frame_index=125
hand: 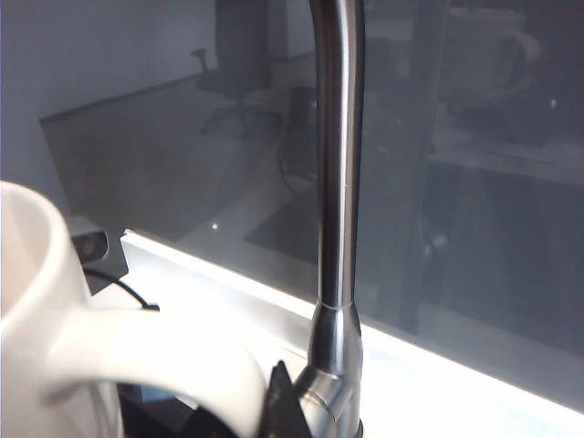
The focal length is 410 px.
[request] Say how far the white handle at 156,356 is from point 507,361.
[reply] around 0.307 metres
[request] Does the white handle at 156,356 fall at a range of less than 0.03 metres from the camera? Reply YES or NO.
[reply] NO
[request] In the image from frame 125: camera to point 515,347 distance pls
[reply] around 0.300 metres
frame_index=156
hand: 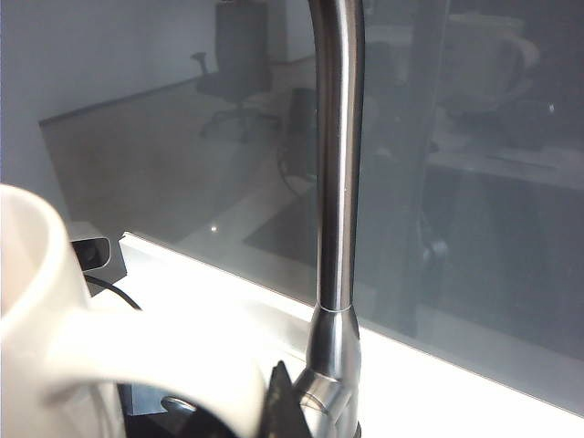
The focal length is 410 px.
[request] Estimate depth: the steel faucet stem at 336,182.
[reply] around 0.230 metres
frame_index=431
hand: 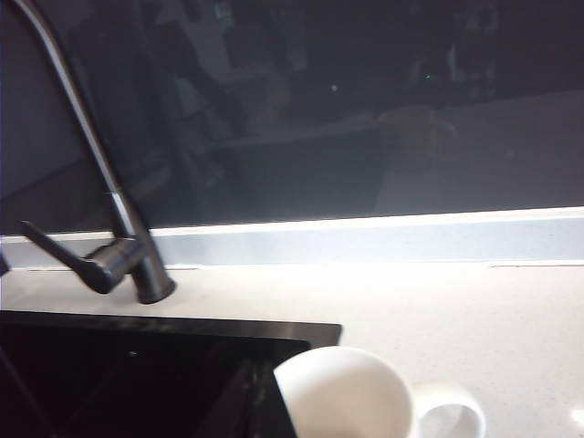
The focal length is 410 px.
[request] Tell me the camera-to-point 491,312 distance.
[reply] around 0.370 metres
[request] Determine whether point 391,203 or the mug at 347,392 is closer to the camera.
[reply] the mug at 347,392
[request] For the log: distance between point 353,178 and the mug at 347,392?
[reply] around 0.255 metres
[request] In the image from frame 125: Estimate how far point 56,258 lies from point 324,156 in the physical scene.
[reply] around 0.161 metres
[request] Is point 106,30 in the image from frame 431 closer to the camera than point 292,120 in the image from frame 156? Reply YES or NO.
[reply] NO
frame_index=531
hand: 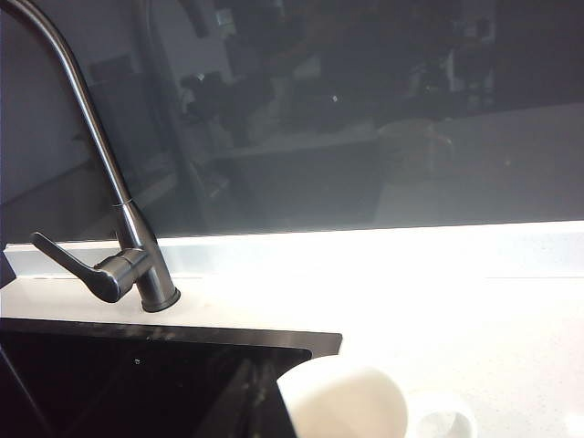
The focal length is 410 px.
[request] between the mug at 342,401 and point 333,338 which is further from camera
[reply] point 333,338
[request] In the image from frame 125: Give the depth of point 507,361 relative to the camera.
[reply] around 0.309 metres
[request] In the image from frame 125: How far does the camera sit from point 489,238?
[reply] around 0.276 metres
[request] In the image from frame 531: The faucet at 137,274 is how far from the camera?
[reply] around 0.483 metres
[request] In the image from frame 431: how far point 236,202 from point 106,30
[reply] around 0.235 metres
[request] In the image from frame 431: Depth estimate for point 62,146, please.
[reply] around 0.553 metres
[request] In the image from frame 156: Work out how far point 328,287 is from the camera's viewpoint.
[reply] around 0.270 metres
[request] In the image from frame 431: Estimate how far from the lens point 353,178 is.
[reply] around 0.448 metres
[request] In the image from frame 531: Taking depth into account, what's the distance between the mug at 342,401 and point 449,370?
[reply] around 0.132 metres
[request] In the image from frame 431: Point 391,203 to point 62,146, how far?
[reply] around 0.434 metres
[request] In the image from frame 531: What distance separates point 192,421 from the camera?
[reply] around 0.375 metres
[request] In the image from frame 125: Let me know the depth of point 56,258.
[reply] around 0.083 metres
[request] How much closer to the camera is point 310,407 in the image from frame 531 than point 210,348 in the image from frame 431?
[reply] 0.157 metres
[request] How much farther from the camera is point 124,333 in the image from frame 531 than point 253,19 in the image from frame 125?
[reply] 0.187 metres
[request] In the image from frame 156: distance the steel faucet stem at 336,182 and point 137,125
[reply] around 0.275 metres
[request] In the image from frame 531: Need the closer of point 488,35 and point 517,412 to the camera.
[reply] point 517,412
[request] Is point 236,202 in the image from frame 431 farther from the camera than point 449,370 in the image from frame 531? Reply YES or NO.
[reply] YES
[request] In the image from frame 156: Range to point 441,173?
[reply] around 0.275 metres
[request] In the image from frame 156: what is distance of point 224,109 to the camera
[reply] around 0.354 metres
